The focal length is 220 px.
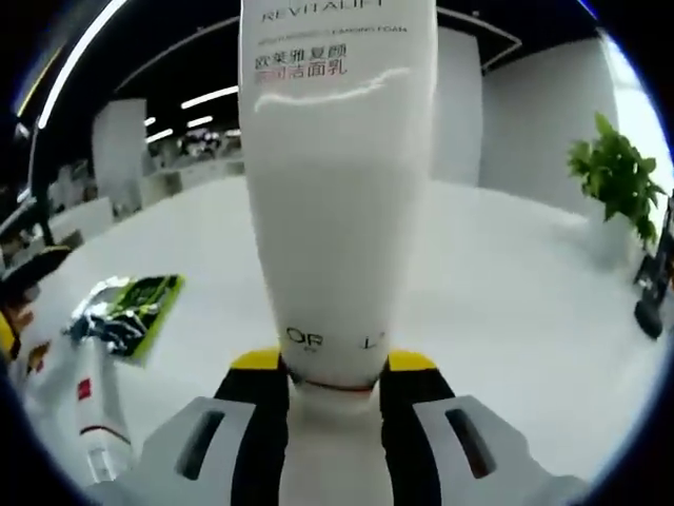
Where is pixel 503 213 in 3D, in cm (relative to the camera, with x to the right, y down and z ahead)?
(43.8, -9.9, 45.5)

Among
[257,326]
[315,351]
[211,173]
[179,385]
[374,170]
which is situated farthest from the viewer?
[211,173]

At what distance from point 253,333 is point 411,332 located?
0.11 metres

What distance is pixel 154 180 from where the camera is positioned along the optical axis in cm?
243.3

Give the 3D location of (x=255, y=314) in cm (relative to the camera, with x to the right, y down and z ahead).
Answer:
(-6.3, 5.0, 16.4)

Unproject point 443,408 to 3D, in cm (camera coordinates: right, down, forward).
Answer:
(3.4, 4.9, 5.1)

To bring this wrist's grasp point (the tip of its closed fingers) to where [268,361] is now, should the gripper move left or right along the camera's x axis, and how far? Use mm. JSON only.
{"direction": "left", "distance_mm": 41}

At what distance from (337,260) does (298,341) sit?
3.6 centimetres

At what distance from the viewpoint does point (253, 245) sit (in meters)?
0.28

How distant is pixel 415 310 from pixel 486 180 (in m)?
3.84

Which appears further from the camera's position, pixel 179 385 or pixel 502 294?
pixel 502 294

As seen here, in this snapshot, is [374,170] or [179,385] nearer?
[374,170]

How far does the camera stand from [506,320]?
0.15 meters

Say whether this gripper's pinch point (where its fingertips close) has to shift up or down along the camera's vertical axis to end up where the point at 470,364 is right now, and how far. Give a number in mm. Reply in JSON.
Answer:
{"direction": "down", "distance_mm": 20}

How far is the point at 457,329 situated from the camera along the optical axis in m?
0.15

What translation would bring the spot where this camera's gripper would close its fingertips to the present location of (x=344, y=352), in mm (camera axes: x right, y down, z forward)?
(-8, -22, -59)

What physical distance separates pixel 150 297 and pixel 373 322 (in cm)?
22.1

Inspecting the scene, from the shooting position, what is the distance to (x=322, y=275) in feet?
0.18

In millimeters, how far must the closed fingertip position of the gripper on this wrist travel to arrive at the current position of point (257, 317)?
79

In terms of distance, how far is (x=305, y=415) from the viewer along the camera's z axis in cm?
9.4

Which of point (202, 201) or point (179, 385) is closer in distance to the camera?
point (179, 385)

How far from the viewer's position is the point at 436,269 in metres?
0.23

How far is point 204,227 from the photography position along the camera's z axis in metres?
0.34

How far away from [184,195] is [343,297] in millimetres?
796

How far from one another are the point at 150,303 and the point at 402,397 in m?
0.22

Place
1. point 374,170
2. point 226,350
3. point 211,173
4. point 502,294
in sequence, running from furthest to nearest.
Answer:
point 211,173
point 502,294
point 226,350
point 374,170

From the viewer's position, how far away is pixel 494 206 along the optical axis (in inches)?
20.12
